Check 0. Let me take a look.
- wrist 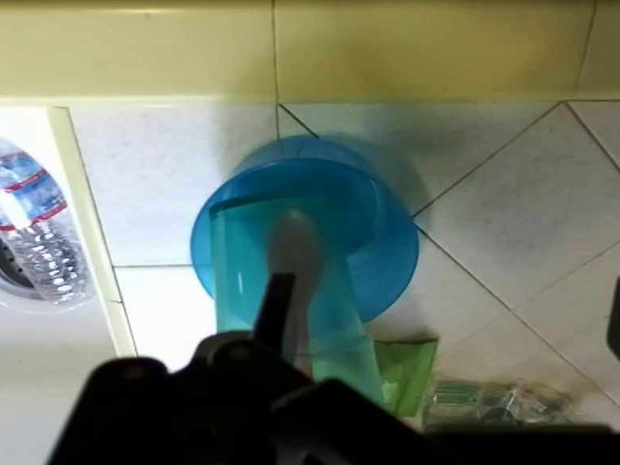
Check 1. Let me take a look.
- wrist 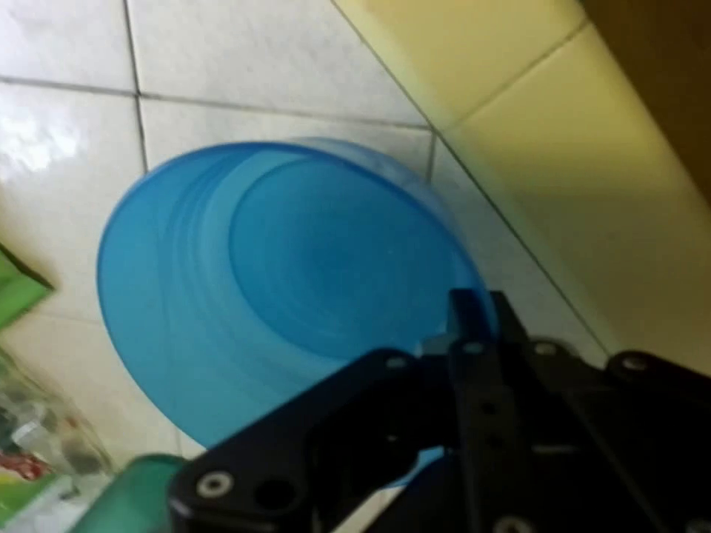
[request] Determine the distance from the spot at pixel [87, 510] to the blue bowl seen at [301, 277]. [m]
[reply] 0.197 m.
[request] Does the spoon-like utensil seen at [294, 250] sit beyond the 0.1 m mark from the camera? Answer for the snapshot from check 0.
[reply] Yes.
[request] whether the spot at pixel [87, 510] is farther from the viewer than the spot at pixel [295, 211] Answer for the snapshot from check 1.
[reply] Yes.
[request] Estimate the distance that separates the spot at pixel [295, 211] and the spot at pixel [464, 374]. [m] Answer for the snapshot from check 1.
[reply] 0.093 m.
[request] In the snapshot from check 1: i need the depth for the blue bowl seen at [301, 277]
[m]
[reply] 0.199 m.
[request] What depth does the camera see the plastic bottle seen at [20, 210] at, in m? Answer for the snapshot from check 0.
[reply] 0.505 m.
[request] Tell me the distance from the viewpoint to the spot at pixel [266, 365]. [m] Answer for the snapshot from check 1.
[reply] 0.208 m.
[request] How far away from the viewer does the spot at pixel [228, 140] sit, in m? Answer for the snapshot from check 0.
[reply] 0.323 m.
